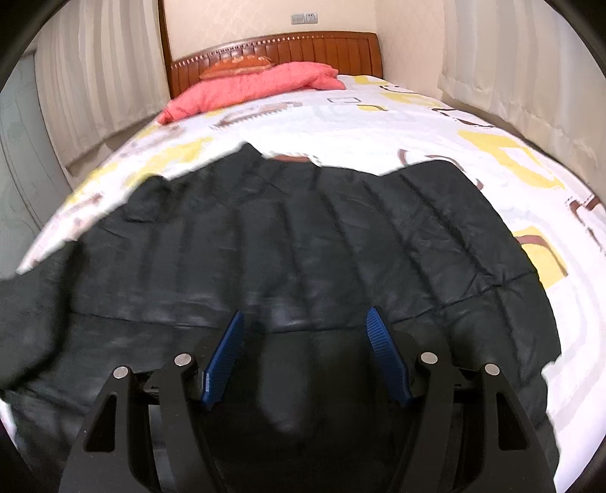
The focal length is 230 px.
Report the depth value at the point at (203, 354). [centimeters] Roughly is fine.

Depth: 7 centimeters.

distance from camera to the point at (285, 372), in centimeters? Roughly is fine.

Estimated at 11 centimeters.

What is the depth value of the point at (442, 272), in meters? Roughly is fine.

About 0.15 meters.

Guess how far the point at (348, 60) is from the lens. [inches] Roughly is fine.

It's roughly 44 inches from the lens.

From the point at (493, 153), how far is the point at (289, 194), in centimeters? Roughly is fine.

Straight line: 47 centimeters.

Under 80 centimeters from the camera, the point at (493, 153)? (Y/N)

Y

